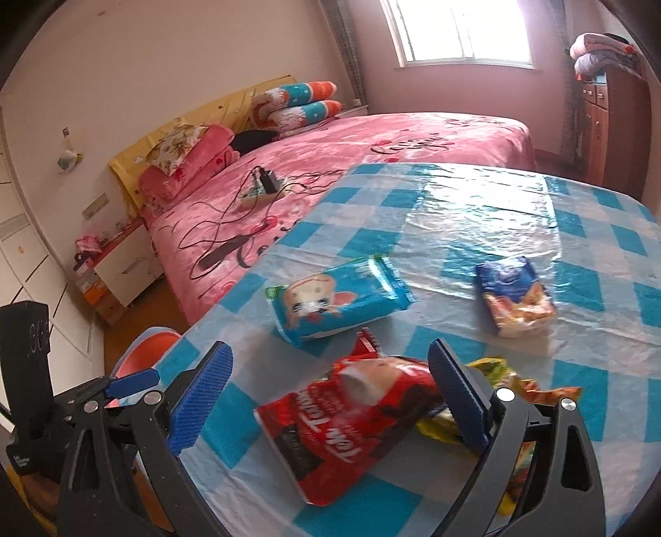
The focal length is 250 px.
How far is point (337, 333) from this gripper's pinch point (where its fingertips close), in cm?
7.1

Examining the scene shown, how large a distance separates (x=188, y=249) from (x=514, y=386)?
2.583 ft

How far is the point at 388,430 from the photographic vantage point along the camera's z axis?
0.111 metres

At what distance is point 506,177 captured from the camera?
30.9 cm

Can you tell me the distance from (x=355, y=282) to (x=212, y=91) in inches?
93.83

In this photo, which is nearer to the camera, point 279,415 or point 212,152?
point 279,415

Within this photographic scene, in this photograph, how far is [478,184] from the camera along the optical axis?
0.315m

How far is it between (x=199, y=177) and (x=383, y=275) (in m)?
1.585

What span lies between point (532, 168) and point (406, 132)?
0.797 meters

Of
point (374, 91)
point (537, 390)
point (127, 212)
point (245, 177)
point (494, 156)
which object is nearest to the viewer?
point (537, 390)

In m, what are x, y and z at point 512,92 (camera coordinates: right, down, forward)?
(1.582, -1.605, 1.380)

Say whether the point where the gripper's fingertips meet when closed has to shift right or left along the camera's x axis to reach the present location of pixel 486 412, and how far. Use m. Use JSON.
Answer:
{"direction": "right", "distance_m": 0.047}

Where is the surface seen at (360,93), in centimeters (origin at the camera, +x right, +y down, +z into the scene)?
(31.0, -206.0, 237.8)

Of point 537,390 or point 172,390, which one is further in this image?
point 537,390

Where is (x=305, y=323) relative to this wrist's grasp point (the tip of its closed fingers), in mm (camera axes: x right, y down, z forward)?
(-21, -1, 51)

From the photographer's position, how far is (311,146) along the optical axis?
118.8 centimetres

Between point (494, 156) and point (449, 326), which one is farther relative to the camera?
point (494, 156)

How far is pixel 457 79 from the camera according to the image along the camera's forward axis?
5.469 ft

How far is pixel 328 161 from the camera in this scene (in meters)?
0.890

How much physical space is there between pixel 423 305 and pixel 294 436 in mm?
136

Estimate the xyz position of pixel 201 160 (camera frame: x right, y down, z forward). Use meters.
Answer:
(-0.827, -0.716, 1.333)

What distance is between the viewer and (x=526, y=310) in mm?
144

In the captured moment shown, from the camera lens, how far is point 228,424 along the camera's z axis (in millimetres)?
157

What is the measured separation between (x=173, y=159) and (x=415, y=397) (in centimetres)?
165.7

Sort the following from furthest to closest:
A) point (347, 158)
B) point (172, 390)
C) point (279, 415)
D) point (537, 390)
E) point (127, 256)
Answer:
point (127, 256), point (347, 158), point (279, 415), point (537, 390), point (172, 390)

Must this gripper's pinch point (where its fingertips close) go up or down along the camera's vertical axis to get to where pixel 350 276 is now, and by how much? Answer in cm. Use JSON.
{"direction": "up", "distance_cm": 3.4}

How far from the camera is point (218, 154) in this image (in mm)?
1445
